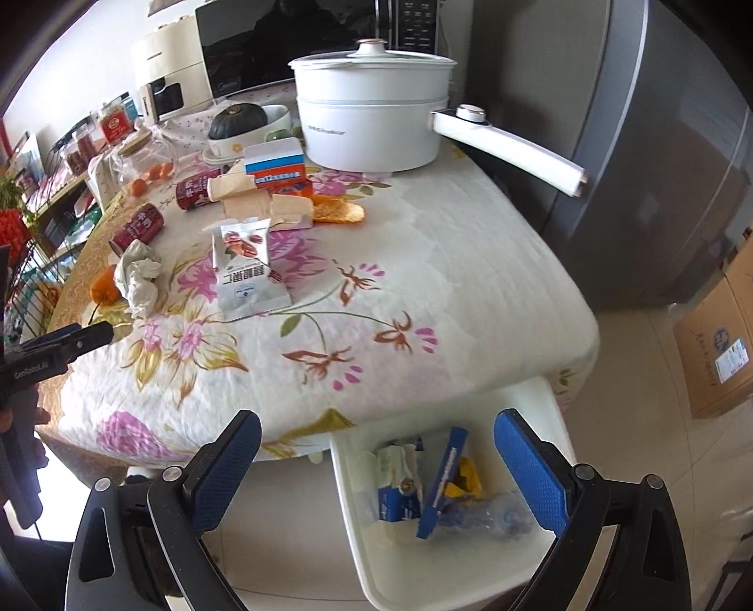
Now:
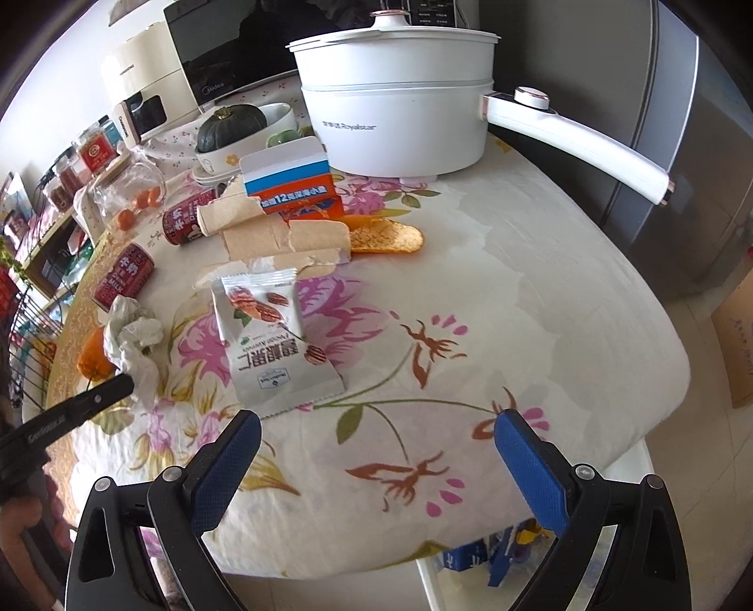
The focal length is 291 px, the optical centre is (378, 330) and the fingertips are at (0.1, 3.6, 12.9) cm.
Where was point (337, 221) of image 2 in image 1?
[306, 197]
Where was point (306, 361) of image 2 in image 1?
[268, 280]
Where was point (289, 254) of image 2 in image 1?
[269, 216]
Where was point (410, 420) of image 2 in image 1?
[331, 325]
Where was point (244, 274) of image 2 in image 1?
[236, 223]
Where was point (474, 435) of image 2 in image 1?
[375, 339]
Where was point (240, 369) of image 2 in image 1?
[224, 284]
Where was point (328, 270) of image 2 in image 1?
[293, 226]
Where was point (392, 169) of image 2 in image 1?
[357, 165]
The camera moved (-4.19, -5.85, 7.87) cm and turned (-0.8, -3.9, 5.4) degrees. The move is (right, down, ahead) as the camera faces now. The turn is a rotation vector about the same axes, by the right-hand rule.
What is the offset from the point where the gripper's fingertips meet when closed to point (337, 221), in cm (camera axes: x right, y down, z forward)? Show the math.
Match in image 1: (306, 197)
Lens distortion: too large to triangulate
Depth by eye ≈ 22.3 cm
Right of the camera ≈ -3.3 cm
Down from the camera ≈ -8.9 cm
Offset = (right, down, depth) - fingertips = (-3.3, -8.9, 22.3) - (0.1, 3.6, 12.9) = (-3.4, -12.5, 9.4) cm
Between the fingers? no
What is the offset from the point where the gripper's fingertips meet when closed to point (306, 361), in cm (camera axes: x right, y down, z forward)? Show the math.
Match in image 1: (268, 280)
Lens distortion: small
Corrected for the turn = (268, 280) rotated by (0.8, 3.9, -5.4) degrees = (286, 286)
Disparity in y = 286 - 361 = -75 px
Pixels from centre = 286 - 330 = -44 px
Depth = (focal length · move down - pixels from centre · move ahead) / disparity = (291 · (-5.85) - (-44) · 7.87) / (-75) = (-1702.35 - (-346.28)) / (-75) = -1356.07 / (-75) = 18.1 cm
Right of the camera = (x - centre x) · depth / focal length = (306 - 378) · 18.1 / 291 = -4.5 cm
Down from the camera = (y - centre y) · depth / focal length = (361 - 330) · 18.1 / 291 = 1.9 cm
Offset = (right, down, depth) - fingertips = (-4.5, 1.9, 18.1) - (0.1, 3.6, 12.9) = (-4.6, -1.7, 5.2) cm
Between the fingers? no
